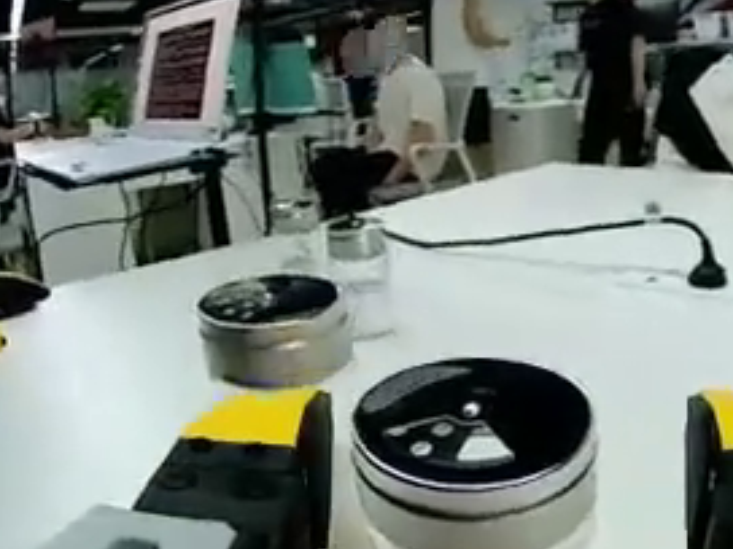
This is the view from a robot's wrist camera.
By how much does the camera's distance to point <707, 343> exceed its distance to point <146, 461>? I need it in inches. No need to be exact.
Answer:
2 inches
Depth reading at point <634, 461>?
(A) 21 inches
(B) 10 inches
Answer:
B
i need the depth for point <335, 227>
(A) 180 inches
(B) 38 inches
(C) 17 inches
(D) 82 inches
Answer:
C
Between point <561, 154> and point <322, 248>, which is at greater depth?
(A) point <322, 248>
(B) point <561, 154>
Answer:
B
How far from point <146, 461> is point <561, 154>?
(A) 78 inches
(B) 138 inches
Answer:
B
